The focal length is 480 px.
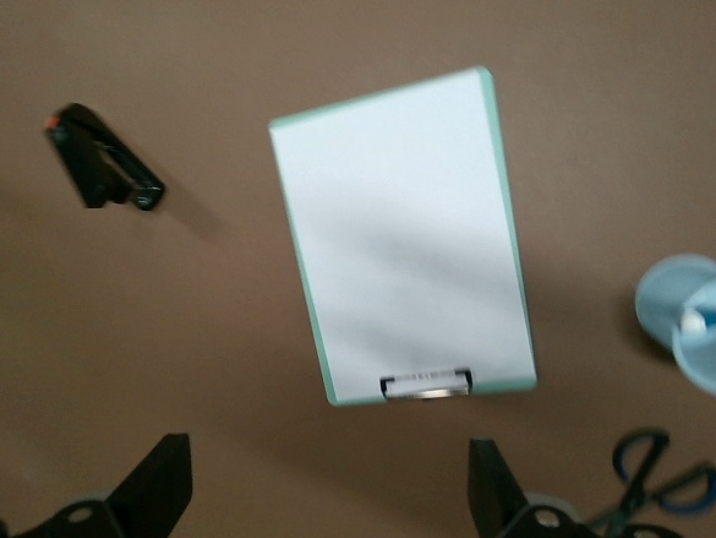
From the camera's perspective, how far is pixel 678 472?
0.447m

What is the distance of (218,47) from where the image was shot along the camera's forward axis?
1.606 ft

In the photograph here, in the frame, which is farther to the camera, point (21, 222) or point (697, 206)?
point (21, 222)

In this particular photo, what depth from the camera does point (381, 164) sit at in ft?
1.535

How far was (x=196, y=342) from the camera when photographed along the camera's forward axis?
55.2 centimetres

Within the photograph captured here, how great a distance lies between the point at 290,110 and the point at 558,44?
25.7 centimetres

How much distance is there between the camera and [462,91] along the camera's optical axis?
44.0 cm

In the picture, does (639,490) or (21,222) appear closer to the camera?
(639,490)

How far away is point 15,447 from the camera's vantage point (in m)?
0.648

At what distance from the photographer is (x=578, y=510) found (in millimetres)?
477

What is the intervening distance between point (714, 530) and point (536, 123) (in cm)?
42.8

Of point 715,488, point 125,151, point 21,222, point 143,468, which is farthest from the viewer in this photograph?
point 21,222

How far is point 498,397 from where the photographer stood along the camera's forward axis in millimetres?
479

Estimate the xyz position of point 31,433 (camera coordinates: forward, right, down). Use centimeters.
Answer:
(63.7, -44.1, 22.2)

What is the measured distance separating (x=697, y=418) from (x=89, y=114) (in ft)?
2.279

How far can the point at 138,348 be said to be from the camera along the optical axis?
0.573 m

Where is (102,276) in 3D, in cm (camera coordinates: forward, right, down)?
(56.9, -30.6, 0.9)

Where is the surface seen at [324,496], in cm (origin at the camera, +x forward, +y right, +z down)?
(54.6, -3.8, 26.5)

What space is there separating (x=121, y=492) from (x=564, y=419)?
0.450 metres

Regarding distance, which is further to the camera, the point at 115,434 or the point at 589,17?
the point at 115,434

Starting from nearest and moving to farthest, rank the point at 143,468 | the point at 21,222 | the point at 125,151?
the point at 143,468
the point at 125,151
the point at 21,222

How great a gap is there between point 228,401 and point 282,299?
14.5cm

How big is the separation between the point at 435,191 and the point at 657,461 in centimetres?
34.1
